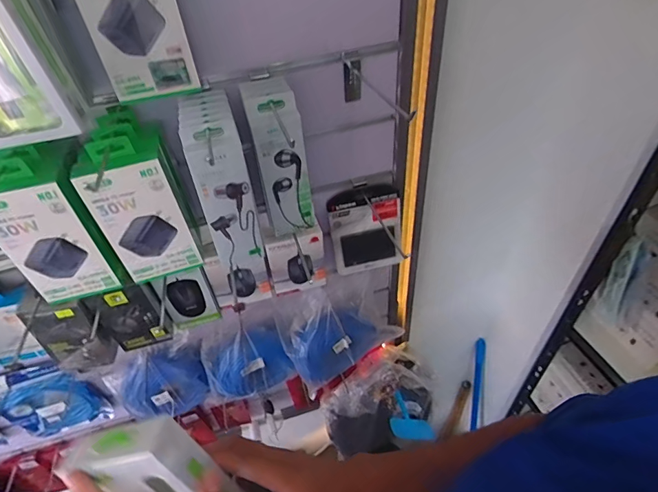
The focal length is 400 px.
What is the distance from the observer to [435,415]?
1.484m

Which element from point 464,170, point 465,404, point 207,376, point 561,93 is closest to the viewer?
point 561,93

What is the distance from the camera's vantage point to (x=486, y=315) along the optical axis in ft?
4.144

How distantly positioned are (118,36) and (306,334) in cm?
59.6

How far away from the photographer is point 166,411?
0.830m

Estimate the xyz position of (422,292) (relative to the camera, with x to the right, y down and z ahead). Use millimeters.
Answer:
(312, 156, 1335)

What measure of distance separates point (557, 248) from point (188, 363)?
0.866 m

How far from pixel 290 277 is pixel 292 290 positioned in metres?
0.031

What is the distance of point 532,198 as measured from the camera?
831mm

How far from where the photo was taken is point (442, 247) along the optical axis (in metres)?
1.170

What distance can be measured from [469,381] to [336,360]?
0.772 metres

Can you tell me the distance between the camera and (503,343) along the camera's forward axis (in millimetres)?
1292

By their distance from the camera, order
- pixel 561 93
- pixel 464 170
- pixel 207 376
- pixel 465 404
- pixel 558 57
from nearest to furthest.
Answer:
pixel 558 57 → pixel 561 93 → pixel 207 376 → pixel 464 170 → pixel 465 404

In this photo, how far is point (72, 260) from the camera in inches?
18.93

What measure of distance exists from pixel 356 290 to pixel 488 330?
0.655m

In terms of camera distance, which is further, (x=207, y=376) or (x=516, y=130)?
(x=207, y=376)

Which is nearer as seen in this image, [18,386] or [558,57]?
[558,57]

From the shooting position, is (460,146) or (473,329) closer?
(460,146)

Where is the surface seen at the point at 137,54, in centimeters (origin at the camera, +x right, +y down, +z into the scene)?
(-20.1, -20.1, 41.9)

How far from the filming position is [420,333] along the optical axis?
4.658 ft

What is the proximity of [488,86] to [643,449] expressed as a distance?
601mm

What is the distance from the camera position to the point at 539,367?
1019 mm

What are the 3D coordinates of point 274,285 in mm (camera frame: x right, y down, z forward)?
(-99, 71, 718)
